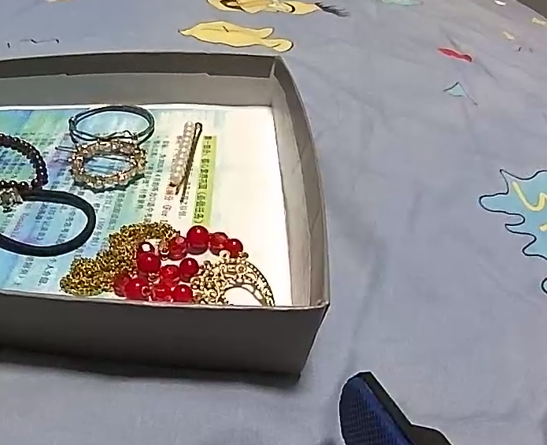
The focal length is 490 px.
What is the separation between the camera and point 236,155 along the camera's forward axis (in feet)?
0.83

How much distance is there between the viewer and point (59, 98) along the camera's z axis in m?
0.28

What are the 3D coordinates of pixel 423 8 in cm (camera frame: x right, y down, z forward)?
(22.9, -29.6, 62.0)

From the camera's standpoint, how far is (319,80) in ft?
1.14

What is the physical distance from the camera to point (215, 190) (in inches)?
8.95

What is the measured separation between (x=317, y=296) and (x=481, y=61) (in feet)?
1.42

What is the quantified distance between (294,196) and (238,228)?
2.9 centimetres

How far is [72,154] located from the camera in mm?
242

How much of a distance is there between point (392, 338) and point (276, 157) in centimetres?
11.8

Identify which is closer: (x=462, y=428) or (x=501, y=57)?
(x=462, y=428)

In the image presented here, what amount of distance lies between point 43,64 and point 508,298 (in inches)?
11.44

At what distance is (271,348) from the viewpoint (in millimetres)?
144

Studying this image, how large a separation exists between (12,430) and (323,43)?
1.298 feet

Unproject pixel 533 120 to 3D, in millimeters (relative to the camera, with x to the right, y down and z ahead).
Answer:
(227, -86, 365)

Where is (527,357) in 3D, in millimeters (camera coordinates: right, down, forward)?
(110, 52, 177)

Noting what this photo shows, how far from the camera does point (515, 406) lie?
156 mm

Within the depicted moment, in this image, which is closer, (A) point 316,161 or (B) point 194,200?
(A) point 316,161

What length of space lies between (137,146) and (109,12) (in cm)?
28.7

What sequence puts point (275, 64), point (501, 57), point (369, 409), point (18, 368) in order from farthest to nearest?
point (501, 57), point (275, 64), point (18, 368), point (369, 409)

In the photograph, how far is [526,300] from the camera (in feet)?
0.67

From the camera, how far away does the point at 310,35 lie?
439mm

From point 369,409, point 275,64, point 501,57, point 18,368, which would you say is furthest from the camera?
point 501,57

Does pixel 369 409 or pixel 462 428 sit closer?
pixel 369 409
